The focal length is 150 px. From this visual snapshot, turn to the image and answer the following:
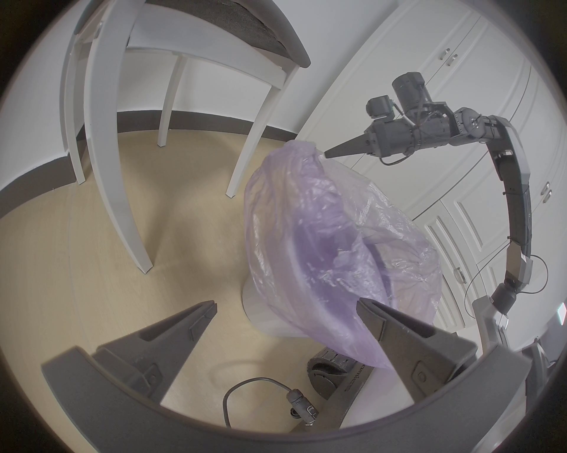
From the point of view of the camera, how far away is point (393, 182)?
620mm

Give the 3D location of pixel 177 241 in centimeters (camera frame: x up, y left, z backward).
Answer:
(-3.6, 25.6, -32.1)

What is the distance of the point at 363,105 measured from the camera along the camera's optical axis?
584mm

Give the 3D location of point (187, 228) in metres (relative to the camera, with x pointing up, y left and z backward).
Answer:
(-0.005, 0.249, -0.354)

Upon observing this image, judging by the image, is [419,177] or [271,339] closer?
[271,339]

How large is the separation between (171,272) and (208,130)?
0.75 meters

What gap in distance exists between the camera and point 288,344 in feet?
1.01

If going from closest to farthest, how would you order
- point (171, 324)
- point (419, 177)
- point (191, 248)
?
point (171, 324), point (191, 248), point (419, 177)

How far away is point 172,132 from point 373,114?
0.78 m

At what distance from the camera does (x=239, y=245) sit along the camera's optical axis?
0.41 meters

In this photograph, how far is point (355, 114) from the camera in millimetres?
626

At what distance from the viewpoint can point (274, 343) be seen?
11.67 inches

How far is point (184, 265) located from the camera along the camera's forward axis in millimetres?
302

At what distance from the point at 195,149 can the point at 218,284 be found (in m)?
0.56

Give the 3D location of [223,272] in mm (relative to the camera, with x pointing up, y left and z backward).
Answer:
(-110, 144, -342)

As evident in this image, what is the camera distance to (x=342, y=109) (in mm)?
654

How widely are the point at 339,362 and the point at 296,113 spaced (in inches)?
51.33

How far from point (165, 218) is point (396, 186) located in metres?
0.90

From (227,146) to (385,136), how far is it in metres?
0.72

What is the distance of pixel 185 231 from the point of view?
34.7 centimetres

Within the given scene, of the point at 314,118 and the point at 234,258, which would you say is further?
the point at 314,118

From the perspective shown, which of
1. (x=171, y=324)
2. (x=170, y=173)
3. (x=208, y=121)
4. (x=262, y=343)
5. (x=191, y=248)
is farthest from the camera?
(x=208, y=121)
